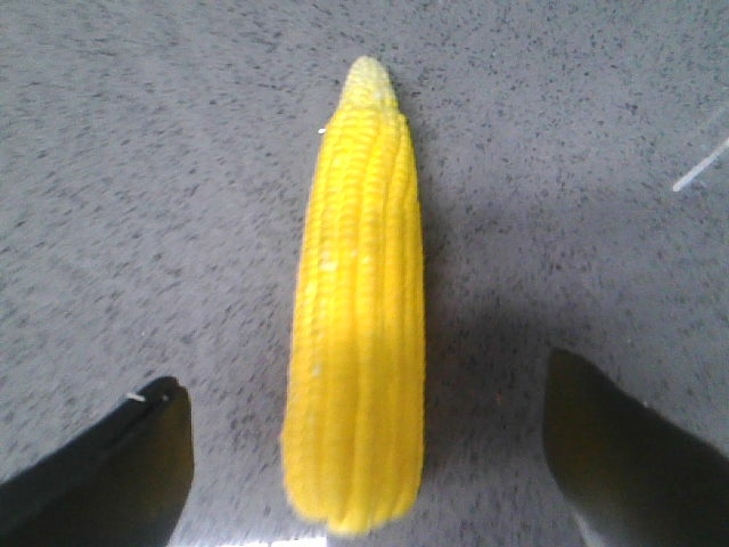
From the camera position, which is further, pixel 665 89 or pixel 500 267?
pixel 665 89

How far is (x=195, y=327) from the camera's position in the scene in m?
0.239

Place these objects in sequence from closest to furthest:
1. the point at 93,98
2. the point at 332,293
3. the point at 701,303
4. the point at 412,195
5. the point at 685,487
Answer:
the point at 685,487, the point at 332,293, the point at 412,195, the point at 701,303, the point at 93,98

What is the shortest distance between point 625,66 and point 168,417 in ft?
0.894

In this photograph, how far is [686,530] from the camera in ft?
0.235

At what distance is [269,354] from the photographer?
237 mm

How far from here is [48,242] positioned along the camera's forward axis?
24.8 cm

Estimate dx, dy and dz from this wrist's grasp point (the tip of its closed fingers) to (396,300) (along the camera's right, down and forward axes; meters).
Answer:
(0.010, -0.017, 0.086)

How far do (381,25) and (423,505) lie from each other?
223 mm

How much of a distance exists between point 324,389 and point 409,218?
0.240 feet

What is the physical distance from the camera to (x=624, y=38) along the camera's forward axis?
0.285 m

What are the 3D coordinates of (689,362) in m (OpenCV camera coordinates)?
(0.139, 0.043, 0.240)

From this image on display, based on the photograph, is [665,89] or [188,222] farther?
[665,89]

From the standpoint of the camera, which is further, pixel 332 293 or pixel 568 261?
pixel 568 261

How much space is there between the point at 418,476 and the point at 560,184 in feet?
0.484

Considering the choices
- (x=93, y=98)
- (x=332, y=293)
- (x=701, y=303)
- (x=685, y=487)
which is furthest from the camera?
(x=93, y=98)

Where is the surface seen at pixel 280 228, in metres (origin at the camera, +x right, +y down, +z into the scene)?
(-0.036, -0.014, 0.252)

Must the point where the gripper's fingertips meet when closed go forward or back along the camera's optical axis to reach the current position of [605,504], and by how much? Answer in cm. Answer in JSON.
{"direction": "back", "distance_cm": 2.2}

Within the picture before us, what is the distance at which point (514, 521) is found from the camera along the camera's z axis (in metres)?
0.221

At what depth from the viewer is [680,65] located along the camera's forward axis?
28.1 cm

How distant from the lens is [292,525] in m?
0.219

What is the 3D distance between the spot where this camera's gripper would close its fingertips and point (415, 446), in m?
0.086

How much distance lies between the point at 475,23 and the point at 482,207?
99mm

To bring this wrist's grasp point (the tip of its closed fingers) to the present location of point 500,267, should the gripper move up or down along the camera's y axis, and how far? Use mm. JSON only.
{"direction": "up", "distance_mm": 29}

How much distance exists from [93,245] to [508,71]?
0.211m

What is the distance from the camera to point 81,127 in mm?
264

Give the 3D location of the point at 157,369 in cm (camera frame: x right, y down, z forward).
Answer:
(-8.4, 4.5, 23.4)
